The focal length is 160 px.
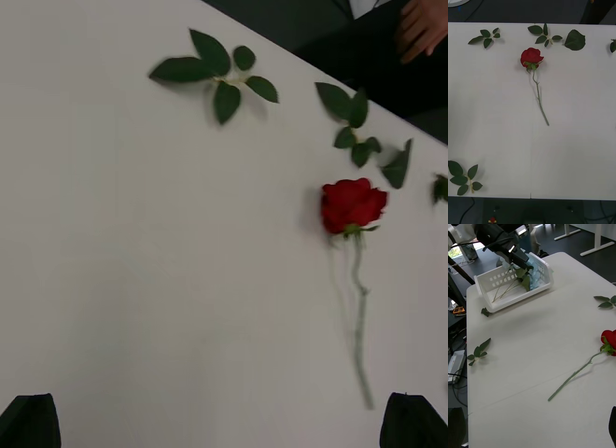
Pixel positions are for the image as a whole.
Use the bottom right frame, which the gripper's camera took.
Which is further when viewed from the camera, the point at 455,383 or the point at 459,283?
the point at 459,283

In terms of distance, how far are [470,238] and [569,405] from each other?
66.8 centimetres

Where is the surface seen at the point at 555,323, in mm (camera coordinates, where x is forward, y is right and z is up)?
(676, 96, 52)

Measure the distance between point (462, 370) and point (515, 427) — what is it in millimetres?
1336

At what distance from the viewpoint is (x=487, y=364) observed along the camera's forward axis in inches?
24.41

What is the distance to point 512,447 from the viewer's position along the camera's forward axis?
419mm

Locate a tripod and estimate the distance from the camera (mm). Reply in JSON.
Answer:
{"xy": [450, 282], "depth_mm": 1104}

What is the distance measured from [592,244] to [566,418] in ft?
10.064

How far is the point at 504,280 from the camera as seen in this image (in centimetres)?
98.1

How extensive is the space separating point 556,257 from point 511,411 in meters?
0.996

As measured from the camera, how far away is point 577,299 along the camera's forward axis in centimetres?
74.4

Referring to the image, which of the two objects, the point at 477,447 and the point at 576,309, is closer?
the point at 477,447

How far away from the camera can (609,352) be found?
517 mm

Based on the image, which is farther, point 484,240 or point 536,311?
point 536,311

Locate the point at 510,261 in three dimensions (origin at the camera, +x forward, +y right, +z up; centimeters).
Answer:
(61.4, -8.2, 28.1)

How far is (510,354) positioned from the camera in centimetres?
62.3

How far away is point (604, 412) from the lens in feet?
1.376

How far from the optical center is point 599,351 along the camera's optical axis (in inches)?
21.19
